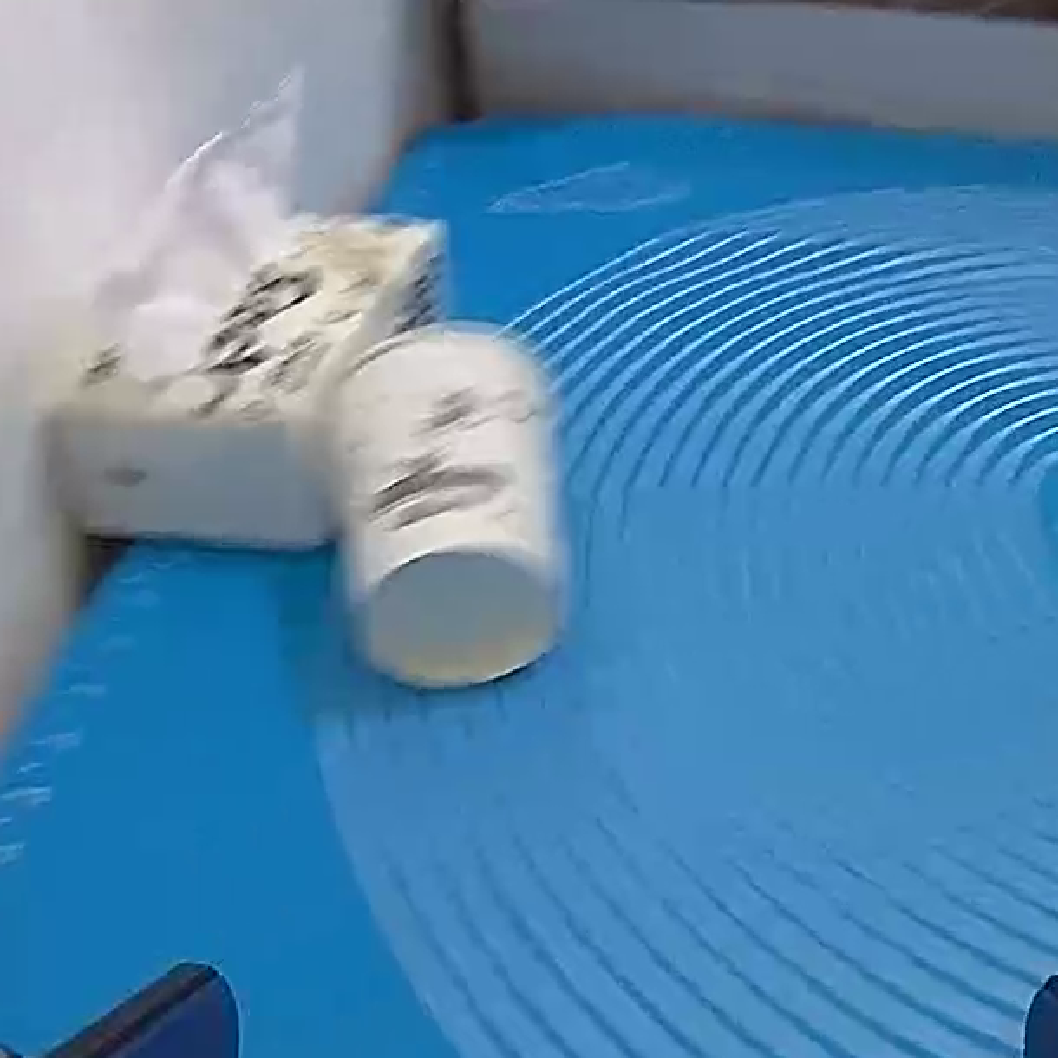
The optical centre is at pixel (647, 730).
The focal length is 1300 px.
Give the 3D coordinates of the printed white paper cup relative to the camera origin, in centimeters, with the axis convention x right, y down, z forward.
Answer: (-4.7, -3.8, 30.9)
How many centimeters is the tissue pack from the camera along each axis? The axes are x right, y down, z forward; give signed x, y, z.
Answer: (-11.6, -8.1, 35.3)
